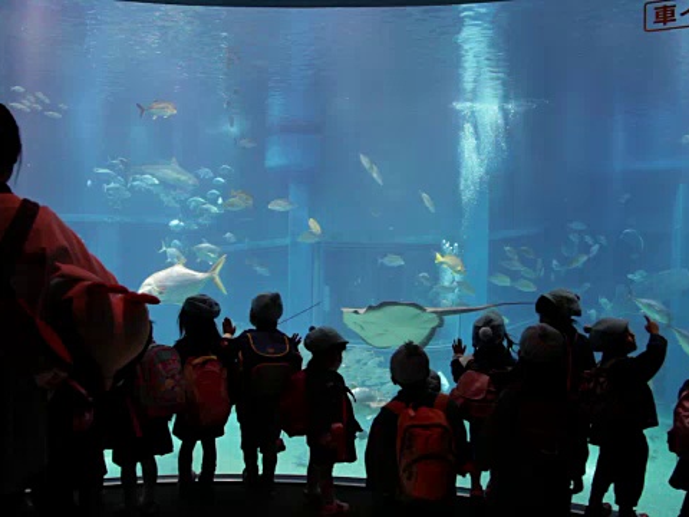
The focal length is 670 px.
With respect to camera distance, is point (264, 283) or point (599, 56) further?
point (264, 283)

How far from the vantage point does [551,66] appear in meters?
28.3

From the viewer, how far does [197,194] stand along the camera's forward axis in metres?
57.1

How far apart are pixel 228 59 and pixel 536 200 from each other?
32.8 metres

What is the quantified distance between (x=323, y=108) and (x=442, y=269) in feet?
42.3

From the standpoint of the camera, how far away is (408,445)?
3.42m

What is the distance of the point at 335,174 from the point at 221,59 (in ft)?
91.4

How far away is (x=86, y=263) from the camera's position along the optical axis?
226 centimetres

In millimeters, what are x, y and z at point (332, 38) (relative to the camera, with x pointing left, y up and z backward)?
(439, 7877, -23778)

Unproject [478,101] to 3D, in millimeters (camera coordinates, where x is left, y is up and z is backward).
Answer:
(-6578, 7709, -32699)

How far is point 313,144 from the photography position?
40857 millimetres

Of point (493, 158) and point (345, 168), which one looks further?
point (345, 168)

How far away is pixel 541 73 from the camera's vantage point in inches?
1125

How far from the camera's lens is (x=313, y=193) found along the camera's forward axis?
1896 inches

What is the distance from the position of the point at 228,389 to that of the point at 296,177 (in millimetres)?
38075

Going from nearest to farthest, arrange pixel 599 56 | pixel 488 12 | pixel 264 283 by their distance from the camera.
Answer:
1. pixel 488 12
2. pixel 599 56
3. pixel 264 283

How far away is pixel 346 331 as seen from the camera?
3158cm

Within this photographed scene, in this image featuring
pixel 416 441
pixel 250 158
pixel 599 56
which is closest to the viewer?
pixel 416 441

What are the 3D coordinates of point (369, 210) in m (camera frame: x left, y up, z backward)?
(-2.04, 3.92, -54.18)

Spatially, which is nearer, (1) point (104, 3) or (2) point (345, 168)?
(1) point (104, 3)

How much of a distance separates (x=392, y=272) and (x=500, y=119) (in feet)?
35.8

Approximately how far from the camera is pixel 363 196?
55927mm

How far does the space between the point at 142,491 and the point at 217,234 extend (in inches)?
1628
